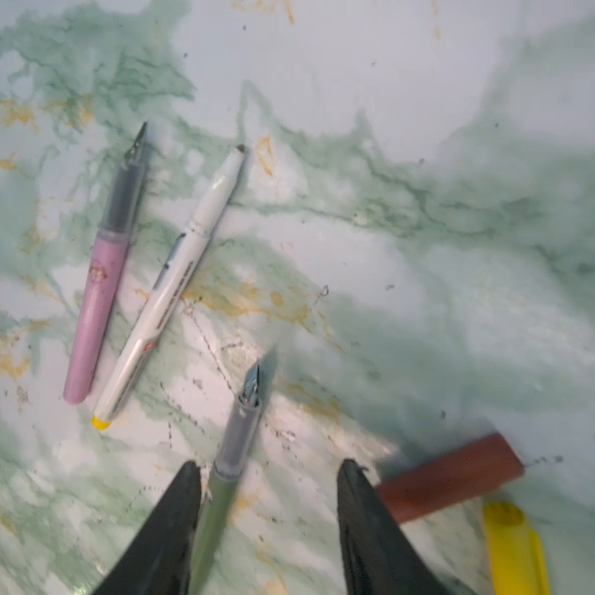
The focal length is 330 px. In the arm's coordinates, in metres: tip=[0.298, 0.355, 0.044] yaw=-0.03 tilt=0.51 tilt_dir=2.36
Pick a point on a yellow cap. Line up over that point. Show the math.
Yellow cap: pixel (513, 546)
Spot straight below the gripper: (293, 426)
Error right in the picture ≈ 0.065 m
Error up in the picture ≈ -0.015 m
Picture right, in the arm's axes = (cos(yaw), sin(yaw)) = (cos(-0.03), sin(-0.03)) = (1.000, -0.030)
Picture up, in the arm's axes = (-sin(yaw), cos(yaw)) = (0.030, 1.000)
Move = error right * picture right + error up * picture up = 0.065 * (1.000, -0.030) + (-0.015) * (0.030, 1.000) = (0.065, -0.017) m
New position = tip + move = (0.298, 0.355) + (0.065, -0.017) = (0.363, 0.338) m
Distance to move = sqrt(0.065^2 + (-0.017)^2) = 0.067 m
Already lined up (within 0.02 m)? 0.067 >= 0.02, so no
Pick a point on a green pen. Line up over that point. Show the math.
Green pen: pixel (238, 438)
Spot straight below the gripper: (293, 426)
Error right in the picture ≈ -0.021 m
Error up in the picture ≈ -0.007 m
Picture right, in the arm's axes = (cos(yaw), sin(yaw)) = (cos(-0.03), sin(-0.03)) = (1.000, -0.030)
Picture up, in the arm's axes = (-sin(yaw), cos(yaw)) = (0.030, 1.000)
Move = error right * picture right + error up * picture up = -0.021 * (1.000, -0.030) + (-0.007) * (0.030, 1.000) = (-0.021, -0.006) m
New position = tip + move = (0.298, 0.355) + (-0.021, -0.006) = (0.277, 0.349) m
Distance to move = sqrt((-0.021)^2 + (-0.006)^2) = 0.022 m
Already lined up (within 0.02 m)? 0.022 >= 0.02, so no
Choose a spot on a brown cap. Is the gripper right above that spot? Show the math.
Brown cap: pixel (448, 479)
Spot straight below the gripper: (293, 426)
Error right in the picture ≈ 0.049 m
Error up in the picture ≈ -0.004 m
Picture right, in the arm's axes = (cos(yaw), sin(yaw)) = (cos(-0.03), sin(-0.03)) = (1.000, -0.030)
Picture up, in the arm's axes = (-sin(yaw), cos(yaw)) = (0.030, 1.000)
Move = error right * picture right + error up * picture up = 0.049 * (1.000, -0.030) + (-0.004) * (0.030, 1.000) = (0.049, -0.005) m
New position = tip + move = (0.298, 0.355) + (0.049, -0.005) = (0.347, 0.350) m
Distance to move = sqrt(0.049^2 + (-0.005)^2) = 0.049 m
Lined up (within 0.02 m)? 0.049 >= 0.02, so no
